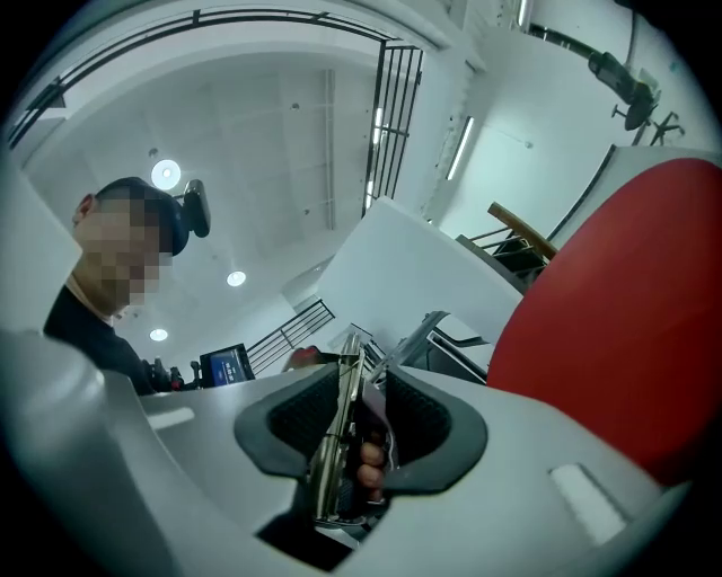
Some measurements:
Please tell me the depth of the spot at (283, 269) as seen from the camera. about 18 ft
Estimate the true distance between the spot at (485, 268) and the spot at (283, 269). about 19 ft
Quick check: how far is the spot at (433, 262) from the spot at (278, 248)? about 18 ft
